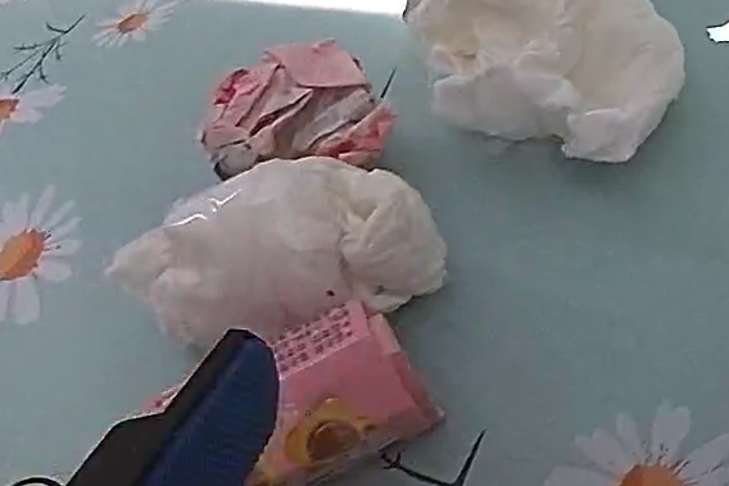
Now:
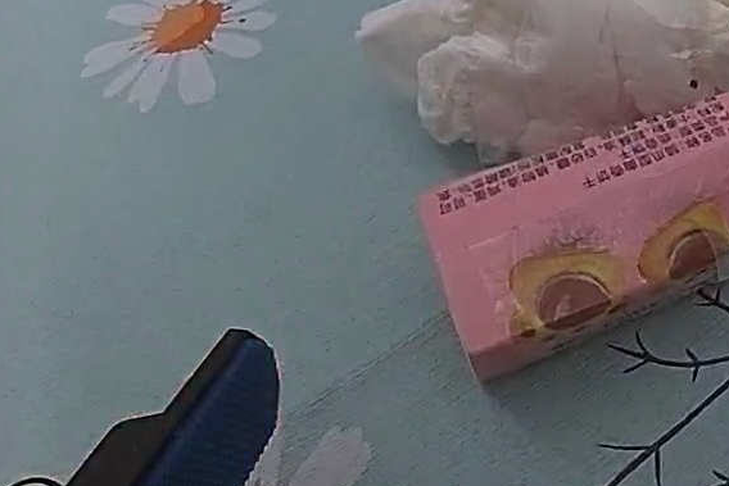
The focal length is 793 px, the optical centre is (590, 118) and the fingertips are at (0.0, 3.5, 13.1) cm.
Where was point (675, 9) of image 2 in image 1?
[305, 234]
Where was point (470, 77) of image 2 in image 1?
[178, 301]
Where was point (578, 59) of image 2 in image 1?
[243, 283]
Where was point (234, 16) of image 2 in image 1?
[52, 243]
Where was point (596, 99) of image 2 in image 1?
[265, 312]
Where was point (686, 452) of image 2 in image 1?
out of view
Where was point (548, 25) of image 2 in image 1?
[218, 258]
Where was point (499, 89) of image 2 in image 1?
[201, 309]
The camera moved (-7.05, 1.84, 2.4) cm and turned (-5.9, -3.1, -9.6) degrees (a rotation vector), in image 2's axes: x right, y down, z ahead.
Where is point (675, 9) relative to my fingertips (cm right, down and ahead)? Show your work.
Same point in image 1: (305, 234)
Lens distortion: significant, but it mostly cancels in the depth
Corrected for the turn = (305, 234) rotated by (5.9, 3.1, 9.6) degrees = (346, 106)
Disparity in x = 346 - 675 = -329 px
Pixels from centre = 346 - 590 = -244 px
Depth = (focal length × move right - pixels from centre × move ahead) / disparity = (793 × (-7.05) - (-244) × 2.4) / (-329) = (-5590.65 - (-585.6)) / (-329) = -5005.05 / (-329) = 15.2 cm
Right of the camera = (x - centre x) × depth / focal length = (675 - 590) × 15.2 / 793 = 1.6 cm
Down from the camera = (y - centre y) × depth / focal length = (9 - 118) × 15.2 / 793 = -2.1 cm
Offset = (right, down, depth) - fingertips = (1.6, -2.1, 15.2) - (0.0, 3.5, 13.1) = (1.6, -5.6, 2.1) cm
Is that point where the fingertips would close? no
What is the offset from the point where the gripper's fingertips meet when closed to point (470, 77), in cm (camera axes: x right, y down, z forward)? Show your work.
Same point in image 1: (178, 301)
Lens distortion: too large to triangulate
Estimated depth ≈ 15.3 cm
Right of the camera = (x - centre x) × depth / focal length = (470 - 590) × 15.3 / 793 = -2.3 cm
Down from the camera = (y - centre y) × depth / focal length = (77 - 118) × 15.3 / 793 = -0.8 cm
Offset = (right, down, depth) - fingertips = (-2.3, -0.8, 15.3) - (0.0, 3.5, 13.1) = (-2.3, -4.3, 2.2) cm
Is that point where the fingertips would close? no
